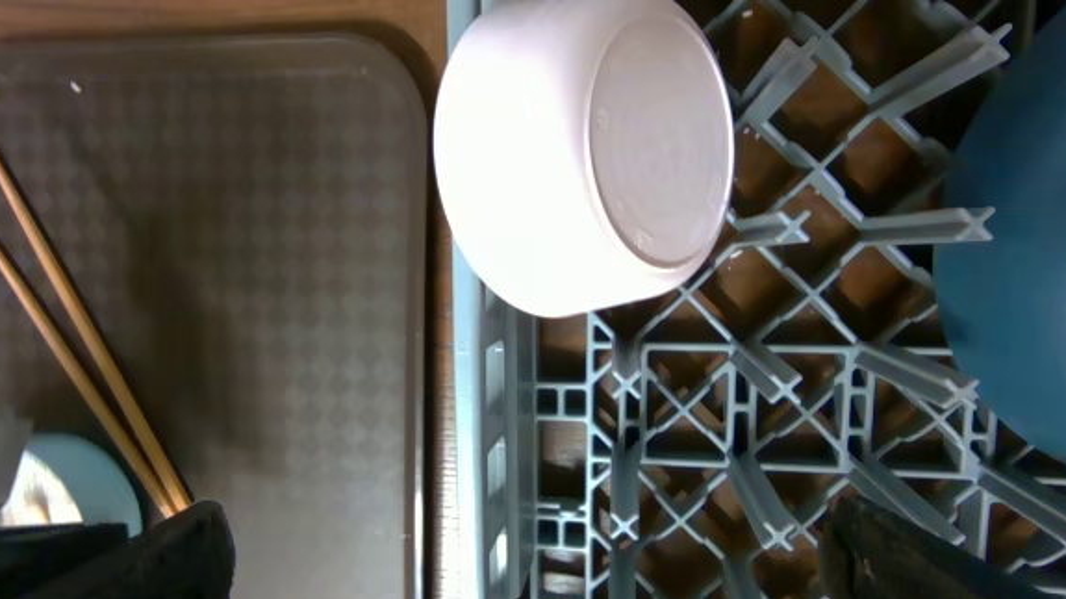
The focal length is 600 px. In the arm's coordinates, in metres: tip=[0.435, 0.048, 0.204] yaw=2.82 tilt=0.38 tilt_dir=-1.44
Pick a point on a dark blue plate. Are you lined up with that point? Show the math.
Dark blue plate: at (1042, 279)
Going straight down, the gripper lands at: (590, 369)
Offset right in the image ≈ 0.144 m
Offset up in the image ≈ 0.043 m
Image right, in the arm's axes = (cos(yaw), sin(yaw)) = (cos(2.82), sin(2.82)) = (-0.949, 0.316)
Image up, in the arm's axes = (-sin(yaw), cos(yaw)) = (-0.316, -0.949)
Move = offset right · image right + offset up · image up = 0.144 · (-0.949, 0.316) + 0.043 · (-0.316, -0.949) = (-0.150, 0.005) m
Goal = tip + move = (0.435, 0.048) + (-0.150, 0.005) = (0.285, 0.053) m
Distance to move = √((-0.150)² + 0.005²) = 0.150 m
Lined up (within 0.02 m)? 0.150 ≥ 0.02, so no
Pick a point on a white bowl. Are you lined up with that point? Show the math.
White bowl: at (577, 151)
Going straight down, the gripper lands at: (590, 369)
Offset right in the image ≈ 0.002 m
Offset up in the image ≈ 0.079 m
Image right, in the arm's axes = (cos(yaw), sin(yaw)) = (cos(2.82), sin(2.82)) = (-0.949, 0.316)
Image up, in the arm's axes = (-sin(yaw), cos(yaw)) = (-0.316, -0.949)
Move = offset right · image right + offset up · image up = 0.002 · (-0.949, 0.316) + 0.079 · (-0.316, -0.949) = (-0.027, -0.074) m
Goal = tip + move = (0.435, 0.048) + (-0.027, -0.074) = (0.408, -0.026) m
Distance to move = √((-0.027)² + (-0.074)²) = 0.079 m
Lined up (within 0.02 m)? 0.079 ≥ 0.02, so no
